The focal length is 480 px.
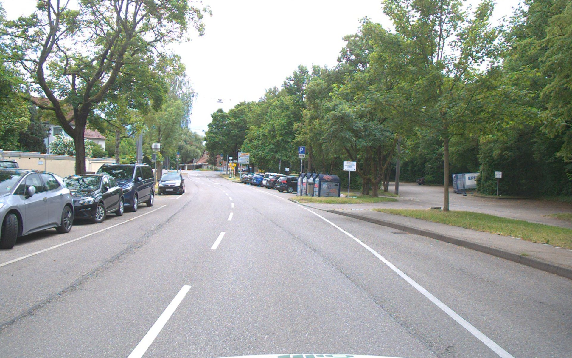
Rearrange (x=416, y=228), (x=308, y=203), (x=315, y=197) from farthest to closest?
(x=315, y=197)
(x=308, y=203)
(x=416, y=228)

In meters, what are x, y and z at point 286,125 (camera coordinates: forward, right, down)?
(53.14, -0.44, -5.31)

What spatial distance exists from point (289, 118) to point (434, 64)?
36.3 m

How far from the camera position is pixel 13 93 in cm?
1460

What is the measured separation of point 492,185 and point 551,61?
2531 cm

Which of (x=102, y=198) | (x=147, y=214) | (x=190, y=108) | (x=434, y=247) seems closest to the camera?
(x=434, y=247)

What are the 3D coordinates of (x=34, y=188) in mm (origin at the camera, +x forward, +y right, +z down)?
(10498, -5601, 268)

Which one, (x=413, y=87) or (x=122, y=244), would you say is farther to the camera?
(x=413, y=87)

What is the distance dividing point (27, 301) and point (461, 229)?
10728mm

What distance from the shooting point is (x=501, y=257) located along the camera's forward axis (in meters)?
9.47

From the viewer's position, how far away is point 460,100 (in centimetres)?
1677

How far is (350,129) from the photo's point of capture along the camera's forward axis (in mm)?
30222

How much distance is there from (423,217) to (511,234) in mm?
4315

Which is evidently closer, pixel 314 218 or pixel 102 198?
pixel 102 198

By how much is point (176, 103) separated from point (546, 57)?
1908 inches

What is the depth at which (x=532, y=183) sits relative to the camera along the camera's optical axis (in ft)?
141

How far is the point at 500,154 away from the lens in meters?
41.9

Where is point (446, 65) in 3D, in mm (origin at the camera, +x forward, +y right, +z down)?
(17027, 5502, -3740)

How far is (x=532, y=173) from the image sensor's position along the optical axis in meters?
42.3

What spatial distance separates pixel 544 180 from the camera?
135ft

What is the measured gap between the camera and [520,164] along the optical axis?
44.3 meters

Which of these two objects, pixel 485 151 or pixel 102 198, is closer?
pixel 102 198

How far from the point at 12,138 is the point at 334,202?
1544 inches
